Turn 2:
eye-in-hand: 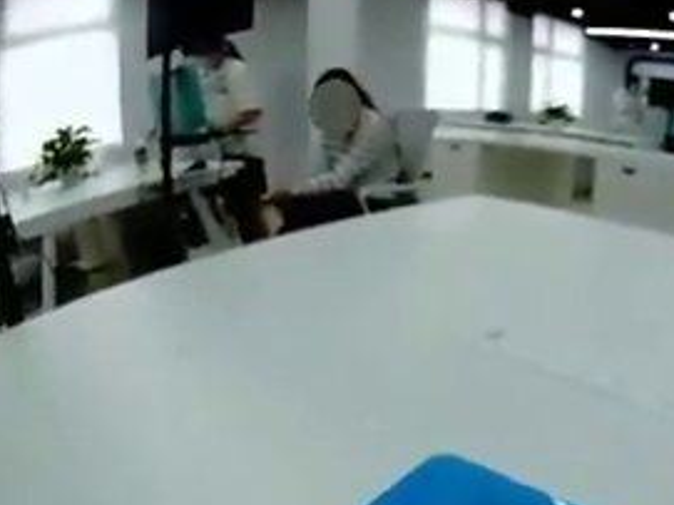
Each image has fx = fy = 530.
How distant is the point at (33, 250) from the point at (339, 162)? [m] 1.30 m
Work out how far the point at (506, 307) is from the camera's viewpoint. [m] 0.50 m
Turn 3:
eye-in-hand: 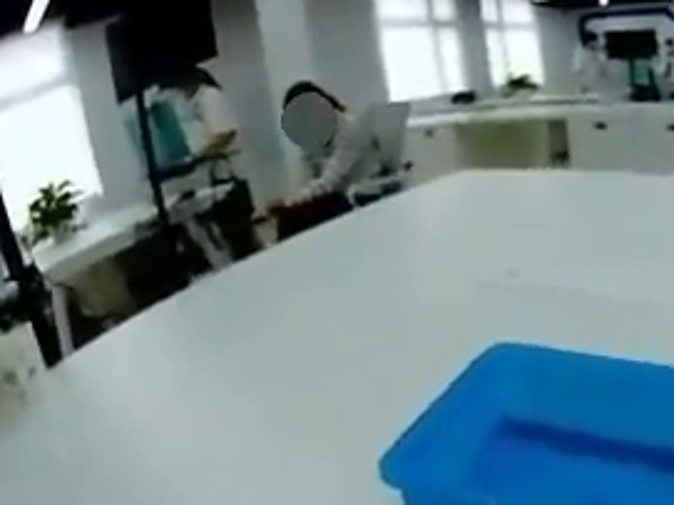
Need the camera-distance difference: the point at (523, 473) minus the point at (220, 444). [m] -0.11 m
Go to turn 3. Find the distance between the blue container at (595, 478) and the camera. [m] 0.22 m
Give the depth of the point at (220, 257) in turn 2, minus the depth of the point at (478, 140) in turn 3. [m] -2.51 m
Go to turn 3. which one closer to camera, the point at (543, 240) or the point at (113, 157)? The point at (543, 240)
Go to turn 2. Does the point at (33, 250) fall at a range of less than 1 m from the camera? No
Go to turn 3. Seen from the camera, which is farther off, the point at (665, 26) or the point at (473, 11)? The point at (473, 11)
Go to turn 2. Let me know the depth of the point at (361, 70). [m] 4.09 m
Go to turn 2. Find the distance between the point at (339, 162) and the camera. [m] 2.23 m
